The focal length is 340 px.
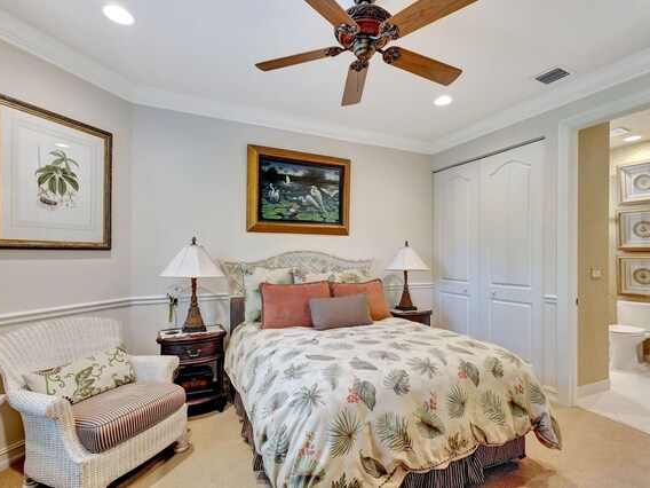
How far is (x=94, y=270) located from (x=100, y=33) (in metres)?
1.75

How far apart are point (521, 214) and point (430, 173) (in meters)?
1.49

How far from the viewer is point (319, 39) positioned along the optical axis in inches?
93.3

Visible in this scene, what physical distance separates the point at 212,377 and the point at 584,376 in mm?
3473

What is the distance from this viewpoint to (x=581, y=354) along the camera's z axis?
312cm

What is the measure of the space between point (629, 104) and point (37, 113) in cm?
439

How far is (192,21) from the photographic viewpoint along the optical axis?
7.24ft

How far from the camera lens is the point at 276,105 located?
3.46 metres

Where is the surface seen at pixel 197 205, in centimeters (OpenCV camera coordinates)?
(-124, -38, 334)

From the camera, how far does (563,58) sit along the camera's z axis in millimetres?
2511

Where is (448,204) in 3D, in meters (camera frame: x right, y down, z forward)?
(1.61, -0.52, 4.32)

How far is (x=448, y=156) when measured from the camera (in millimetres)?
4319

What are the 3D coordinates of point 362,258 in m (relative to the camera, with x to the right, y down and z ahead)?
(0.46, 0.18, 4.11)

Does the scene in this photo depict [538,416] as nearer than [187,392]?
Yes

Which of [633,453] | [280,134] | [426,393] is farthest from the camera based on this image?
[280,134]

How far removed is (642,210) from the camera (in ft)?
13.8

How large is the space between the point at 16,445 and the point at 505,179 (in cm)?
462

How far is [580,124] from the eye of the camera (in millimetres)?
2867

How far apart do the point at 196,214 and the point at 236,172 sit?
0.59 metres

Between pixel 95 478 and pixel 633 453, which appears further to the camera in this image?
pixel 633 453

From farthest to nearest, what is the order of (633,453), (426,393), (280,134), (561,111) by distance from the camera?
(280,134) > (561,111) > (633,453) > (426,393)

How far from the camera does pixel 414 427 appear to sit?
164 cm
